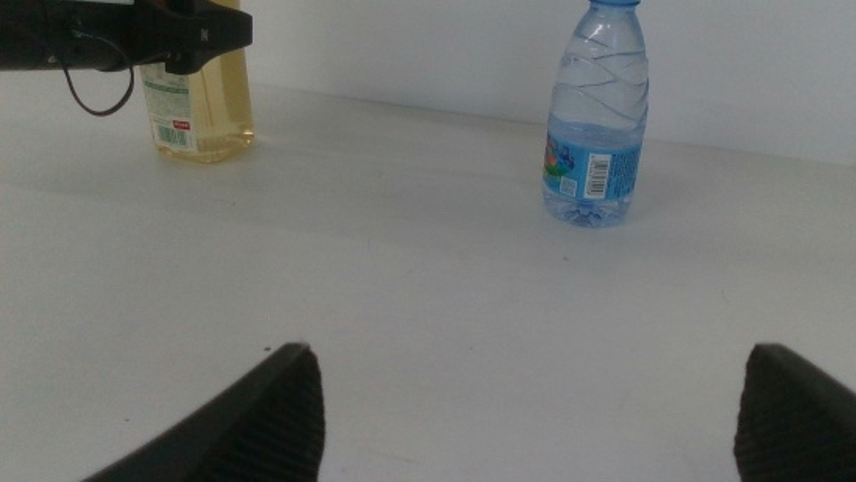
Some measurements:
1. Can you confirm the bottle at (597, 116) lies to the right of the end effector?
Yes.
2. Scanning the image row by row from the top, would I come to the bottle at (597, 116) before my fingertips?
Yes.
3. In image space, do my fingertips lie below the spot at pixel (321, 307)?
Yes.
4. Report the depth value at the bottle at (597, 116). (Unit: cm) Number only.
45.5
